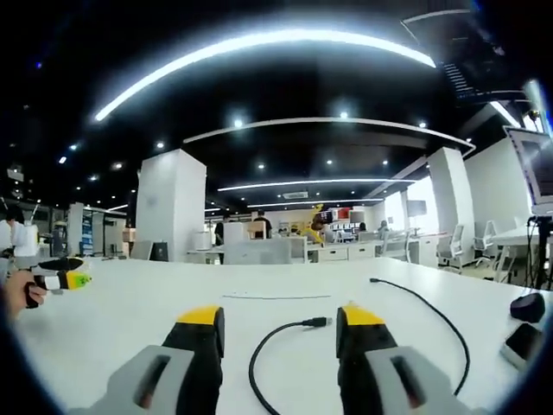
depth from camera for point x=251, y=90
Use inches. 81.4
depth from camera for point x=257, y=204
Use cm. 553.0
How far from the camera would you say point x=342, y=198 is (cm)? 557.6
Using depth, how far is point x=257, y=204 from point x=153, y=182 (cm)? 326.0
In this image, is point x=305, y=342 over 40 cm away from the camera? no
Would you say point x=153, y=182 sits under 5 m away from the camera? yes
